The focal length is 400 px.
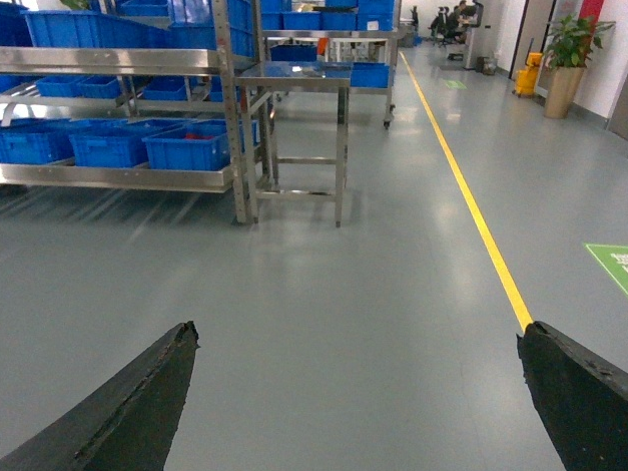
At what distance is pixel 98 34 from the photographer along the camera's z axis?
1.77 meters

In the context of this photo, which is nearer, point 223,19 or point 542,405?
point 542,405

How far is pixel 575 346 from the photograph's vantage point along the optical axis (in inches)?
3.49

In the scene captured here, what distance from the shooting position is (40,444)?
62mm

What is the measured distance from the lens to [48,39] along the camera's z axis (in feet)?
5.92

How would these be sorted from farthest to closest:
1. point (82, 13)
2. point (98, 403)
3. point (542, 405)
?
point (82, 13) > point (542, 405) > point (98, 403)

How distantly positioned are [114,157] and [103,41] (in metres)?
0.53

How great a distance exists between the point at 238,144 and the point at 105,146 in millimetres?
671

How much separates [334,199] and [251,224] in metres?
0.49

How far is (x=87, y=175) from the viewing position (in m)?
2.04

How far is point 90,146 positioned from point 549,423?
2.33 meters

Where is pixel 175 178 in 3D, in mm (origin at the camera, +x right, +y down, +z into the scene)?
(-679, -278, 1991)

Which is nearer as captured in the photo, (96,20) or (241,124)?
(96,20)

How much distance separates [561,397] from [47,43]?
2.30 metres

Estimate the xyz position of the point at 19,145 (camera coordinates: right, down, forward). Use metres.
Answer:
(-1.530, -0.467, 2.113)

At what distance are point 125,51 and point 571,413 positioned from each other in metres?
2.02

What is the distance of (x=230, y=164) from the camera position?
2.07 metres

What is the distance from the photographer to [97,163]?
207.4cm

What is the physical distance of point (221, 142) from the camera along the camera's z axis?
6.746ft

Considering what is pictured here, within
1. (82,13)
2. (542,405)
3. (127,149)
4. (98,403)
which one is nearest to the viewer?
(98,403)

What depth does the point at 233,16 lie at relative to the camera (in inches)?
82.50

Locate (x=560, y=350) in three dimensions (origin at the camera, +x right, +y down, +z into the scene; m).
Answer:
(0.054, 0.025, 0.087)

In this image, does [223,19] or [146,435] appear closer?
[146,435]
